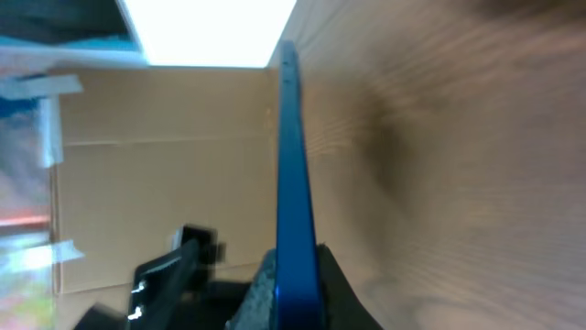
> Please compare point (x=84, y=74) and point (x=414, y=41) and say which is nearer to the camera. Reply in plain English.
Point (x=414, y=41) is closest.
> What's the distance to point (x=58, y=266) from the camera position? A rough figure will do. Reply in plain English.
Approximately 28 inches.
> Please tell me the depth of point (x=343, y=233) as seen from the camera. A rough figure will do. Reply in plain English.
Point (x=343, y=233) sits about 19 inches away.
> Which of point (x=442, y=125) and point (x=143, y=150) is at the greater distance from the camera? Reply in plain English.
The farther one is point (x=143, y=150).
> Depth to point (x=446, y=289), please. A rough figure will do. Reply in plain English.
Around 11 inches.
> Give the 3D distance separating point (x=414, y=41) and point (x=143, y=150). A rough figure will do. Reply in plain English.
My estimate is 29 inches.
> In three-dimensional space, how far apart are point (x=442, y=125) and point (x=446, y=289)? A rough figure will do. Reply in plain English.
I get 6 inches.
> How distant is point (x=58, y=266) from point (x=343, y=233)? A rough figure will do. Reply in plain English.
Just about 28 inches.
